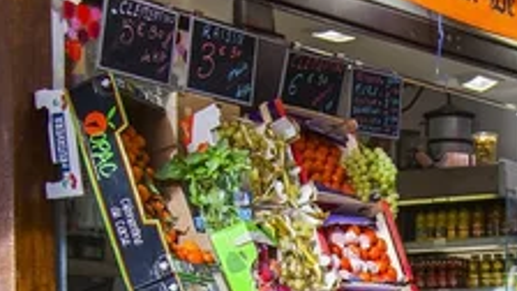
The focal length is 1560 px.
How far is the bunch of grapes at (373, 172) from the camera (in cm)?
778.1
